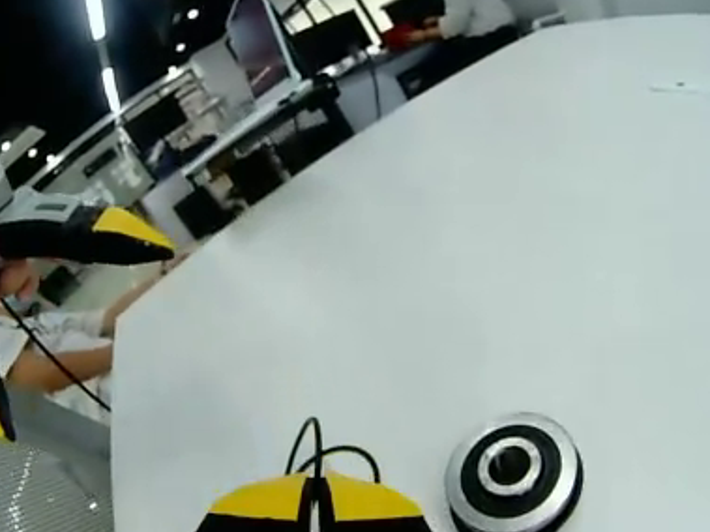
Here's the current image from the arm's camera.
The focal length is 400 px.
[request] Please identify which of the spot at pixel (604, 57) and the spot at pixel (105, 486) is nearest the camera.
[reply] the spot at pixel (105, 486)
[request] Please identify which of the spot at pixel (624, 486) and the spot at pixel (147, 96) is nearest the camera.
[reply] the spot at pixel (624, 486)
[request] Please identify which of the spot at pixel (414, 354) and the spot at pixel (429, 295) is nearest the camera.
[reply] the spot at pixel (414, 354)
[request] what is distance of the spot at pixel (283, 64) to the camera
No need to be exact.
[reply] about 604 millimeters
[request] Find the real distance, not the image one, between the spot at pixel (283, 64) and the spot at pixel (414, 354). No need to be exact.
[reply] about 587 millimeters
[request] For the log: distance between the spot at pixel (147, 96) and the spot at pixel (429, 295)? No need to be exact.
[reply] about 4876 millimeters
